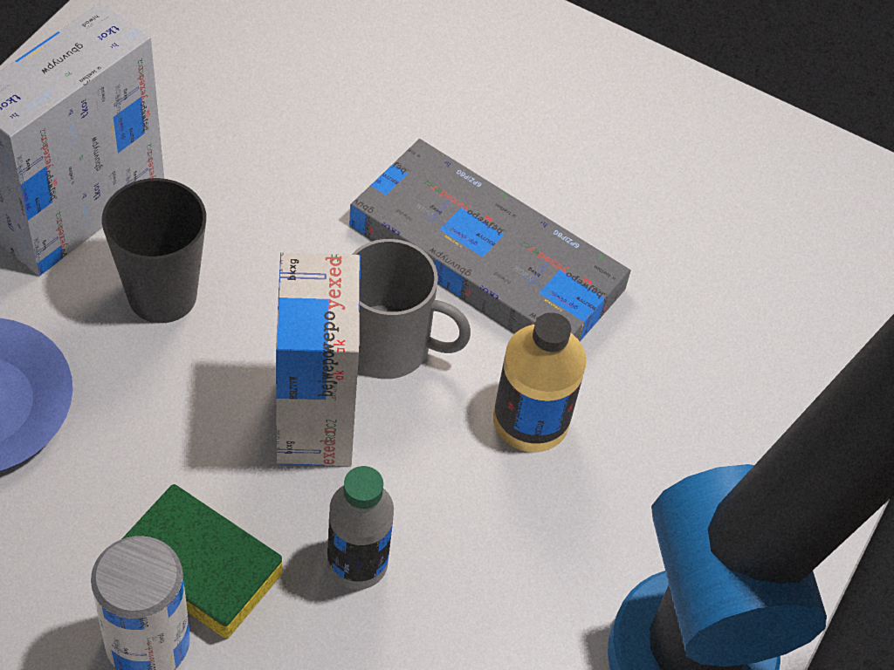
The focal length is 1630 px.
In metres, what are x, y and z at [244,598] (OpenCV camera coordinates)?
(-0.159, 0.207, 1.287)

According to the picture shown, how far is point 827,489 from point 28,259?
0.775 metres

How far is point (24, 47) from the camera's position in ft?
5.368

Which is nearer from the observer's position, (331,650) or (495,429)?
(331,650)

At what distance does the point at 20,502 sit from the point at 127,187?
0.282 m

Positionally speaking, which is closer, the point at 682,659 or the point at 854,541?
the point at 682,659

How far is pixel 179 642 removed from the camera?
1250 mm

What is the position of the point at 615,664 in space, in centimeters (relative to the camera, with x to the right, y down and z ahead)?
(13.2, 26.0, 128.9)

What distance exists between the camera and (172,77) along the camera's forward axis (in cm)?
163.0

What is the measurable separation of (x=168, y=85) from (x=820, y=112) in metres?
1.346

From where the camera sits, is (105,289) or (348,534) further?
(105,289)

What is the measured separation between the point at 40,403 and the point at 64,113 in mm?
247

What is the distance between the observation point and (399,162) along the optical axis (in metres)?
1.549

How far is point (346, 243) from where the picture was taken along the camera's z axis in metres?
1.530

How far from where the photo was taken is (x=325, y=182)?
5.148 feet

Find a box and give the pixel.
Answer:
(317,358)

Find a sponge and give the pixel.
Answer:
(211, 558)

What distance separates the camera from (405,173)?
1542mm

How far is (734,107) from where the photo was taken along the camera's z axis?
166.8 cm
